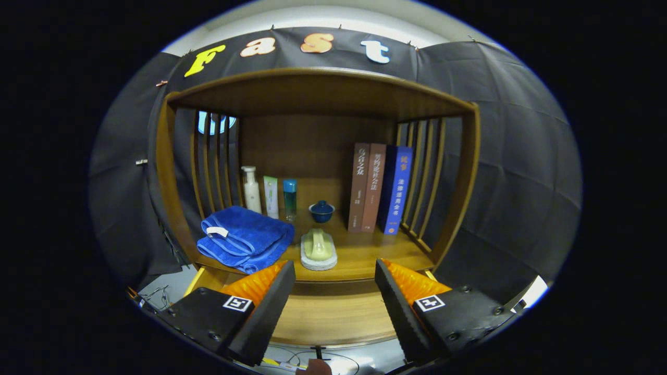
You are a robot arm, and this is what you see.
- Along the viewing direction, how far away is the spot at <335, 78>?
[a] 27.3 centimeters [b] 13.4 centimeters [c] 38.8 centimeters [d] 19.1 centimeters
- d
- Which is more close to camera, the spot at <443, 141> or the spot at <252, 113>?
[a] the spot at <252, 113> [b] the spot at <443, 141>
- b
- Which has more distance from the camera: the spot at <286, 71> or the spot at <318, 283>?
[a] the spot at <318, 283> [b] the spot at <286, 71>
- a
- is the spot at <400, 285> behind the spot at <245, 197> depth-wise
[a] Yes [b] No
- b
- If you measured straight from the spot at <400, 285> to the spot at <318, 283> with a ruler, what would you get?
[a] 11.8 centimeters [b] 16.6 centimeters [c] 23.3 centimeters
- c
